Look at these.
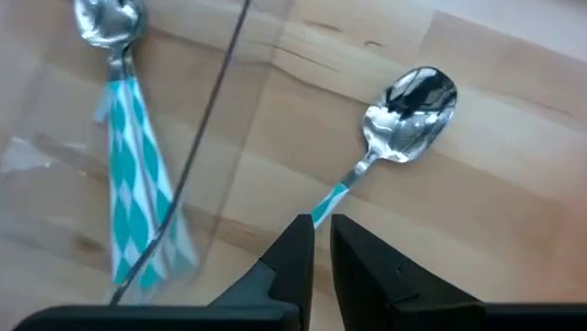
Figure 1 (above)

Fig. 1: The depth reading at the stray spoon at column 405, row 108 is 0.197 m.
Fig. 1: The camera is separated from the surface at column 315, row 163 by 0.216 m.
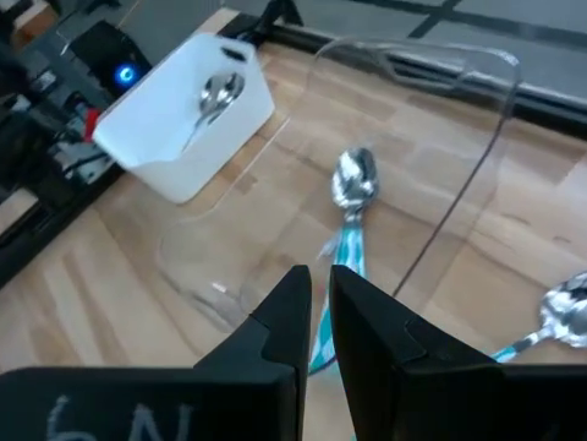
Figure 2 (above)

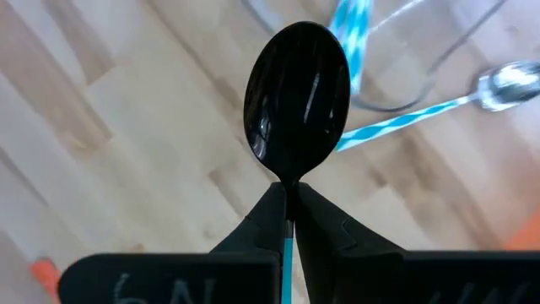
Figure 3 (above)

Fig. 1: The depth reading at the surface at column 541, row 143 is 0.207 m.
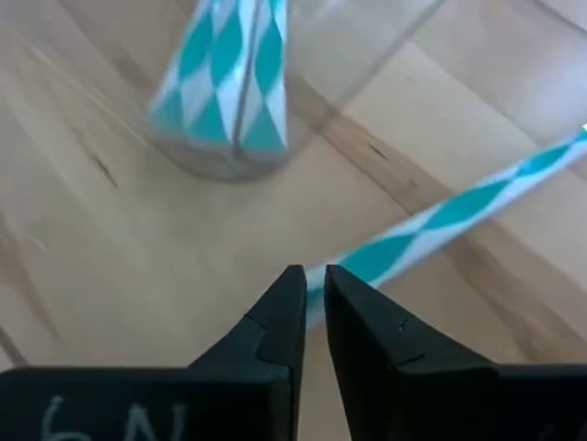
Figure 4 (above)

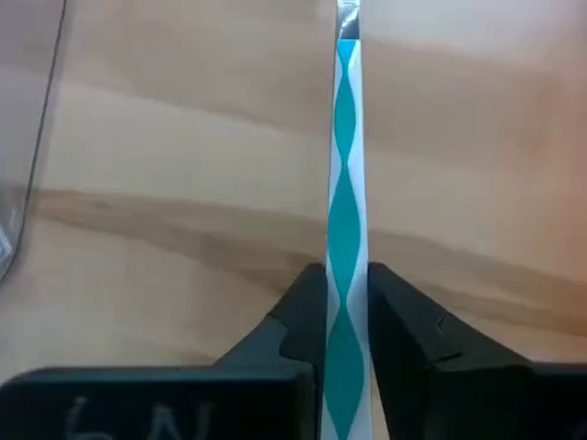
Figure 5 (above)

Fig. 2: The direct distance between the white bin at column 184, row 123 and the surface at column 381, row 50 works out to 0.279 m.
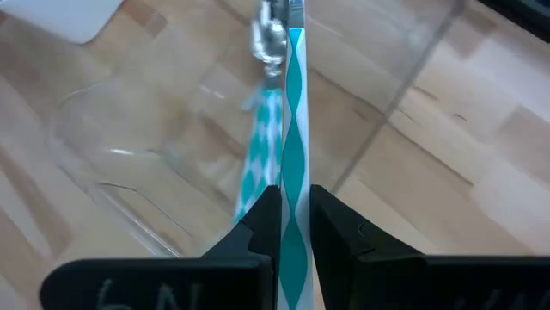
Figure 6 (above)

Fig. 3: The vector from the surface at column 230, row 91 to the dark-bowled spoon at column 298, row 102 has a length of 0.175 m.
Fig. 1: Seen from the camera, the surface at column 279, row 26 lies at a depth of 0.235 m.
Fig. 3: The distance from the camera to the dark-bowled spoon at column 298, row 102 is 0.087 m.
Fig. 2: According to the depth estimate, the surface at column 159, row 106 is 0.526 m from the camera.
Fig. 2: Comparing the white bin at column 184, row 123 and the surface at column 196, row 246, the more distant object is the white bin at column 184, row 123.
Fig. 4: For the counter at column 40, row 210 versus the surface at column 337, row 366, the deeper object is the counter at column 40, row 210.
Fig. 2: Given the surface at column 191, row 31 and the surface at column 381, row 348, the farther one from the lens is the surface at column 191, row 31.
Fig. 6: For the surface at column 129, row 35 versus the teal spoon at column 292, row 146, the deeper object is the surface at column 129, row 35.
